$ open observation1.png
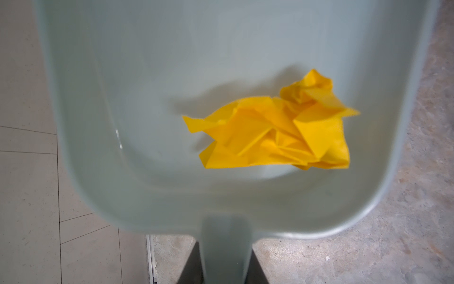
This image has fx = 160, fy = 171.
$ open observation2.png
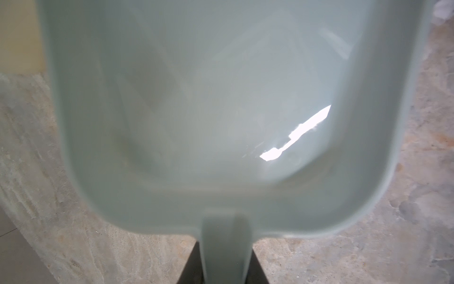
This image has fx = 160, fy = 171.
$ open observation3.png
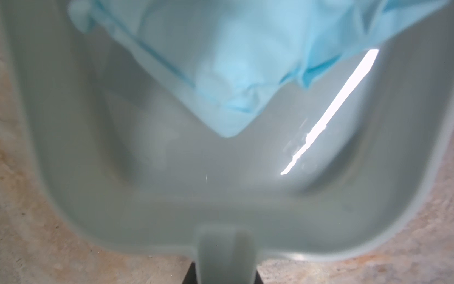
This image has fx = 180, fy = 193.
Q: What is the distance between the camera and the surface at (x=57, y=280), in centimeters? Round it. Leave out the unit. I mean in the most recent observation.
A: 10
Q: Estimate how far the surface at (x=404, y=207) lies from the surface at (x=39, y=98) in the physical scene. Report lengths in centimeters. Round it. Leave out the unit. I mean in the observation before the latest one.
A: 46
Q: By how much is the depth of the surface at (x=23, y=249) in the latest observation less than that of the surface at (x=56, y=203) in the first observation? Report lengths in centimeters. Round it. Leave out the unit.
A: 19
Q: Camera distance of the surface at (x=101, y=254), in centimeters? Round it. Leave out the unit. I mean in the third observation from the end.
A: 35
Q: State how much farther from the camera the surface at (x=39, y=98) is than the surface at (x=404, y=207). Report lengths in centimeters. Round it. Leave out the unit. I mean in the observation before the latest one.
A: 6
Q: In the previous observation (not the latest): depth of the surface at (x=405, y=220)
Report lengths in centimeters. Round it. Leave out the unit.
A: 16
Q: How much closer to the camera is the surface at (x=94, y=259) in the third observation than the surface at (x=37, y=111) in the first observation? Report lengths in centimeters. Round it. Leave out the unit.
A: 18
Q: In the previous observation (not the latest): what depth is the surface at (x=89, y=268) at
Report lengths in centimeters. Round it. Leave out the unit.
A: 27
